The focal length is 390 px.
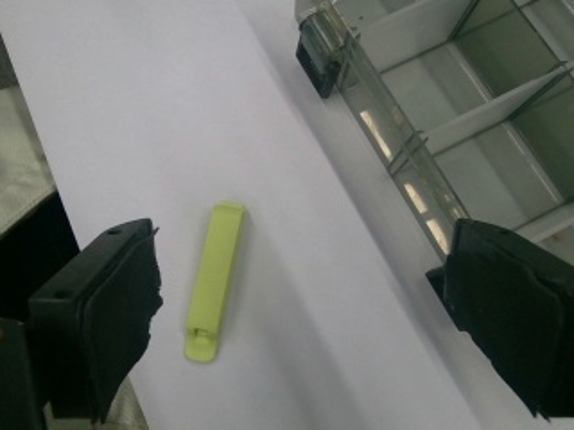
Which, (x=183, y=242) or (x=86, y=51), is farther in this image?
(x=86, y=51)

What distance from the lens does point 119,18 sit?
19.8 cm

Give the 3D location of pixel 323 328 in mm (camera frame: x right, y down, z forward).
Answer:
(15, 48, 166)

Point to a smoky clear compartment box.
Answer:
(461, 108)

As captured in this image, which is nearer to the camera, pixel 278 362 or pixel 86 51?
pixel 278 362

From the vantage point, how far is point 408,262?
173 millimetres

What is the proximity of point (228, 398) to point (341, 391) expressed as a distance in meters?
0.046

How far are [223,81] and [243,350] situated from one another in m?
0.127

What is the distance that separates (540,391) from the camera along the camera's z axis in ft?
0.217

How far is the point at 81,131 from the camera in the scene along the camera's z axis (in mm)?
184

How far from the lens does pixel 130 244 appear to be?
0.082 metres

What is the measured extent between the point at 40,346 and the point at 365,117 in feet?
0.489

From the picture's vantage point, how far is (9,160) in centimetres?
22.8

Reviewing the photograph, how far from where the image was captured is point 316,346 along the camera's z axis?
0.538 feet

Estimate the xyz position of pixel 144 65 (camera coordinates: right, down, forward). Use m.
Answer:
(-0.072, -0.076, 0.192)

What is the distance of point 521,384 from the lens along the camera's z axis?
0.071 metres

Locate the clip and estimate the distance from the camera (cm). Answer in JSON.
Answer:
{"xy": [214, 278], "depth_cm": 15.8}

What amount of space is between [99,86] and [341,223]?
0.137 m
